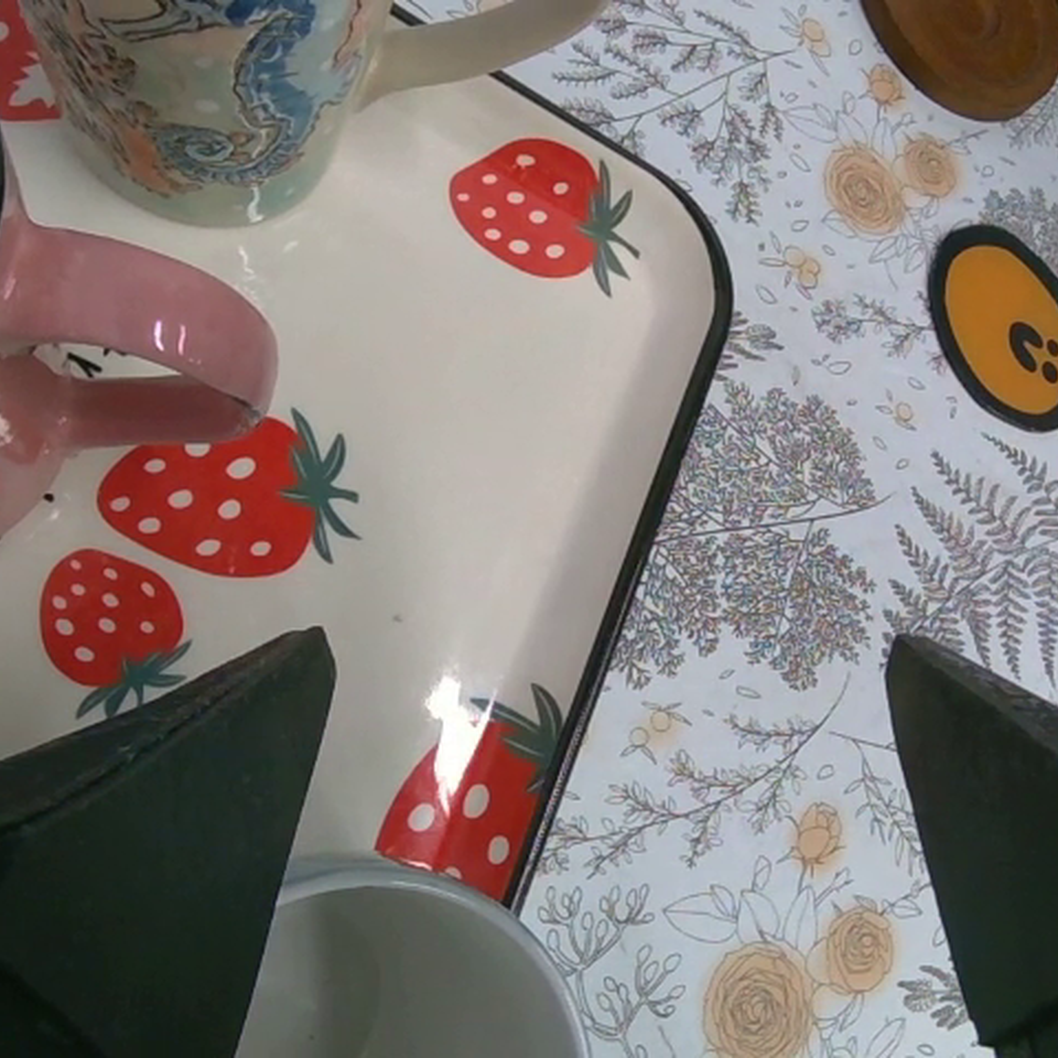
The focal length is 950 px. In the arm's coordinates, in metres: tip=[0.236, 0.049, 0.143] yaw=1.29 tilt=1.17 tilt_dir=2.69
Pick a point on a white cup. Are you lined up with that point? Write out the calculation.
White cup: pixel (404, 975)
Where the gripper would land if lowered straight down: (432, 718)
Offset right in the picture ≈ -0.010 m
Offset up in the picture ≈ -0.061 m
Picture right, in the arm's axes = (cos(yaw), sin(yaw)) = (cos(1.29), sin(1.29)) = (0.277, 0.961)
Picture up, in the arm's axes = (-sin(yaw), cos(yaw)) = (-0.961, 0.277)
Move = offset right × picture right + offset up × picture up = -0.010 × (0.277, 0.961) + (-0.061) × (-0.961, 0.277) = (0.056, -0.027) m
Goal = tip + move = (0.236, 0.049) + (0.056, -0.027) = (0.292, 0.022) m
Length of the move = √(0.056² + (-0.027)²) = 0.062 m
Lined up (within 0.02 m)? 0.062 ≥ 0.02, so no
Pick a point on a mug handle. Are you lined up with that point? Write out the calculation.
Mug handle: pixel (91, 292)
Where the gripper would land if lowered straight down: (432, 718)
Offset right in the picture ≈ -0.082 m
Offset up in the picture ≈ 0.057 m
Picture right, in the arm's axes = (cos(yaw), sin(yaw)) = (cos(1.29), sin(1.29)) = (0.277, 0.961)
Picture up, in the arm's axes = (-sin(yaw), cos(yaw)) = (-0.961, 0.277)
Move = offset right × picture right + offset up × picture up = -0.082 × (0.277, 0.961) + 0.057 × (-0.961, 0.277) = (-0.077, -0.063) m
Goal = tip + move = (0.236, 0.049) + (-0.077, -0.063) = (0.159, -0.014) m
Length of the move = √((-0.077)² + (-0.063)²) = 0.099 m
Lined up (within 0.02 m)? 0.099 ≥ 0.02, so no
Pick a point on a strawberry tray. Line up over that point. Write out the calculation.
Strawberry tray: pixel (488, 402)
Where the gripper would land if lowered straight down: (432, 718)
Offset right in the picture ≈ 0.011 m
Offset up in the picture ≈ 0.096 m
Picture right, in the arm's axes = (cos(yaw), sin(yaw)) = (cos(1.29), sin(1.29)) = (0.277, 0.961)
Picture up, in the arm's axes = (-sin(yaw), cos(yaw)) = (-0.961, 0.277)
Move = offset right × picture right + offset up × picture up = 0.011 × (0.277, 0.961) + 0.096 × (-0.961, 0.277) = (-0.089, 0.037) m
Goal = tip + move = (0.236, 0.049) + (-0.089, 0.037) = (0.147, 0.086) m
Length of the move = √((-0.089)² + 0.037²) = 0.096 m
Lined up to begin with (within 0.02 m)? 0.096 ≥ 0.02, so no
